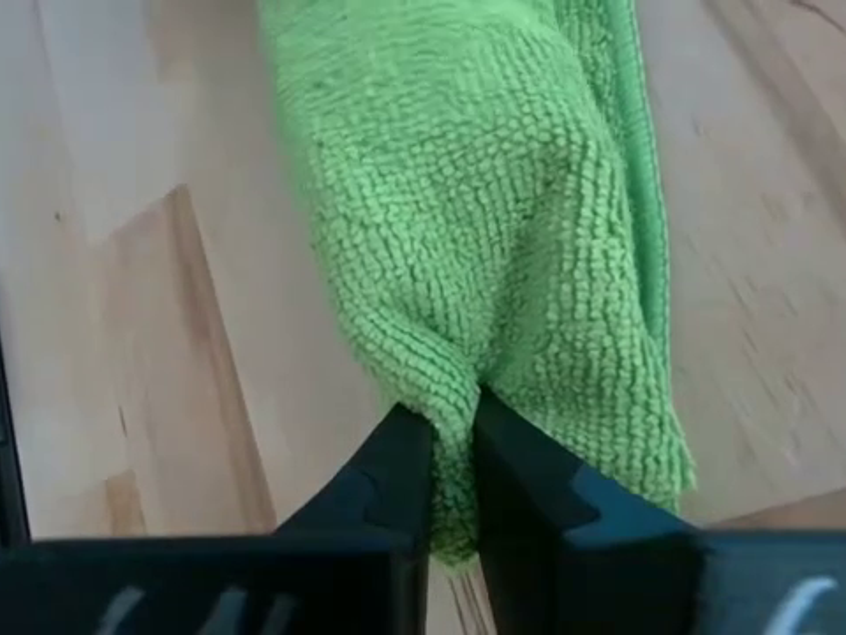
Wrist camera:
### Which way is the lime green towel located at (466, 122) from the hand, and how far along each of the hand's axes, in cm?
0.2 to the right, 5.3 up and 0.8 forward

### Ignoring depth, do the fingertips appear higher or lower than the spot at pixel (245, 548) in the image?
higher

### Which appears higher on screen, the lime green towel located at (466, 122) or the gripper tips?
the lime green towel located at (466, 122)

